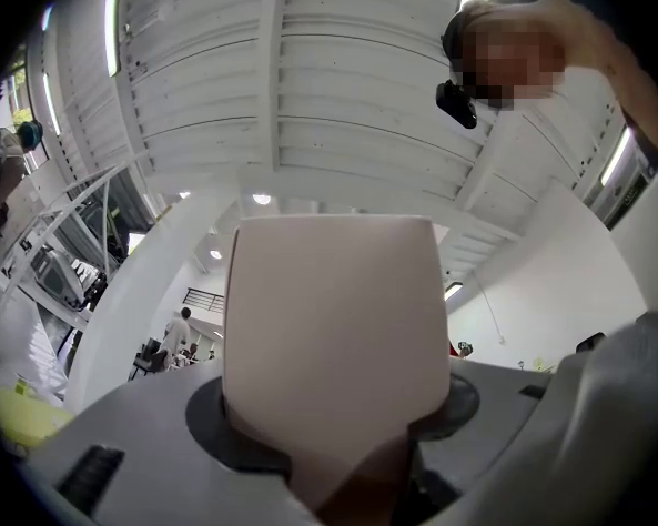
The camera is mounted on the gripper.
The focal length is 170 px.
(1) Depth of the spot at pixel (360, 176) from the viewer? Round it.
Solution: 159 cm.
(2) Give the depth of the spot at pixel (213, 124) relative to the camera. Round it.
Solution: 122 cm.
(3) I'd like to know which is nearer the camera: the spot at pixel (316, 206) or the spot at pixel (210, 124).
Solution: The spot at pixel (210, 124).
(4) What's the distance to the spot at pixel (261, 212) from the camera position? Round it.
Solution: 596 cm.
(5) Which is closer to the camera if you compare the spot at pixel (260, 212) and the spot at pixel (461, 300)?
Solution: The spot at pixel (461, 300).
